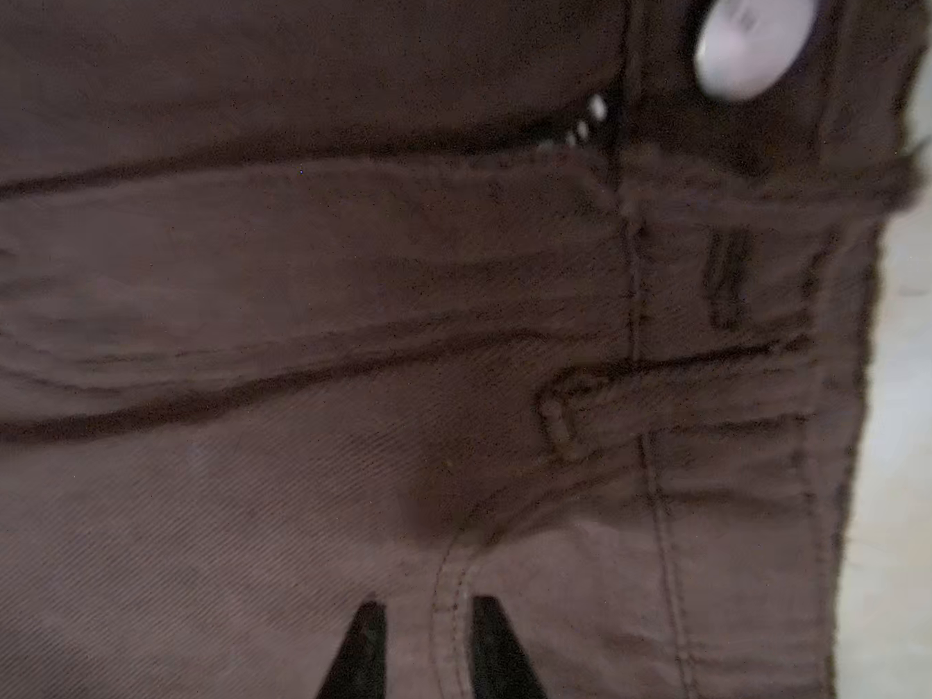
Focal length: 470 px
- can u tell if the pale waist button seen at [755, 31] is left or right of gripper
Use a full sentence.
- Relative to my fingers, the pale waist button seen at [755, 31] is on my right.
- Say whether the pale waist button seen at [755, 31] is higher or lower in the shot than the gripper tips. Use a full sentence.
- In the shot, the pale waist button seen at [755, 31] appears higher than the gripper tips.
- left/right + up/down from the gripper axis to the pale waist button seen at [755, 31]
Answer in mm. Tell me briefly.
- Move 59 millimeters right and 102 millimeters up.
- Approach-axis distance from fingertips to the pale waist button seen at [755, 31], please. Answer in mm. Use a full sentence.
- Only counting the approach direction, the pale waist button seen at [755, 31] is forward of the fingertip plane by 37 millimeters.
